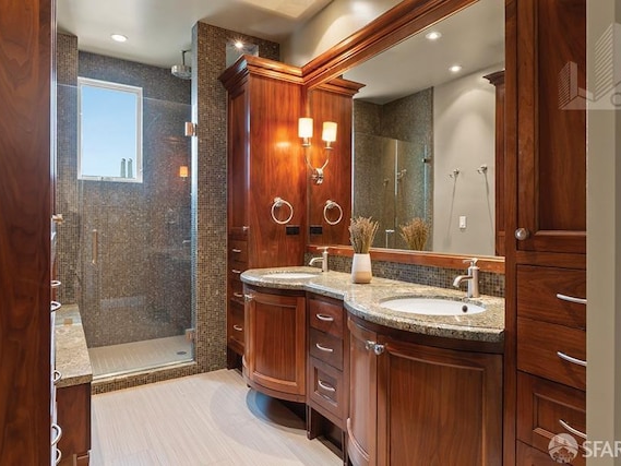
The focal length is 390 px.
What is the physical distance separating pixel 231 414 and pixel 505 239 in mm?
2076

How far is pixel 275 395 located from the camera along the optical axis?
2.35 m

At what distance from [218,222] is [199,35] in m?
1.57

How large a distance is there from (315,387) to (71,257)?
2599 mm

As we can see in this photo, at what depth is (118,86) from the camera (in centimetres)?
395

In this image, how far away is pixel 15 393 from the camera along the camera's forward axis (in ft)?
3.01

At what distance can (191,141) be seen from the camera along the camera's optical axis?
3.50 m

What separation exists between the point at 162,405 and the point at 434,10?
2.98 metres

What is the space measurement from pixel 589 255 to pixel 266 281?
2020 mm

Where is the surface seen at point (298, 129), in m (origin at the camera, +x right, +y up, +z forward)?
(-0.10, 0.84, 3.12)

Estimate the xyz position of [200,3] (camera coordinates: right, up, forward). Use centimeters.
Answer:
(-84, 175, 297)

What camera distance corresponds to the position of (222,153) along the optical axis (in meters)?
3.40

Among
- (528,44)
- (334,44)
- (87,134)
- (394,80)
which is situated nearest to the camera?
(528,44)

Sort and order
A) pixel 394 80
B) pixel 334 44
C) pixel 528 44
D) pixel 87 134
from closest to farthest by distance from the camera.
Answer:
pixel 528 44
pixel 394 80
pixel 334 44
pixel 87 134

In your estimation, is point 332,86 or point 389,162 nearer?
point 389,162

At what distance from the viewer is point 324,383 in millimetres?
2104

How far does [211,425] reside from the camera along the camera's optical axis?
240 cm

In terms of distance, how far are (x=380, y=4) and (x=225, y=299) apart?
8.30ft

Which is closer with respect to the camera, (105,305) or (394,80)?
(394,80)

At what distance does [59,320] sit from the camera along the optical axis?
9.43 ft

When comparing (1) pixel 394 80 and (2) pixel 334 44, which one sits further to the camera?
(2) pixel 334 44

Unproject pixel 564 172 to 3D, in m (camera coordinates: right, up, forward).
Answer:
(0.74, 0.17, 1.10)

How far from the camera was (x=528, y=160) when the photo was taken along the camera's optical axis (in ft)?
3.83
